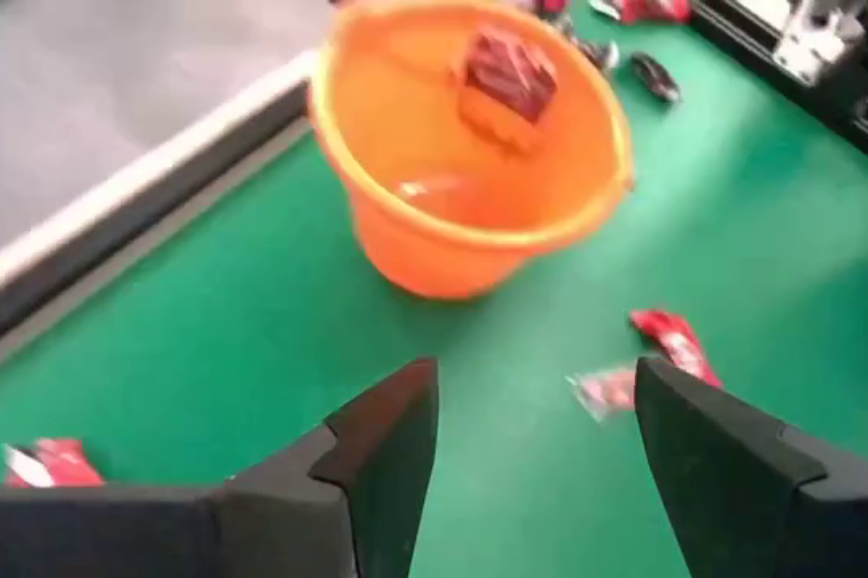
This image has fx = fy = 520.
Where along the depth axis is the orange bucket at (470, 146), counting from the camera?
37.1 centimetres

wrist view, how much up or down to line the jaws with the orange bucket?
up by 2.7 centimetres

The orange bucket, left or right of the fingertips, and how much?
left by 3.0 centimetres

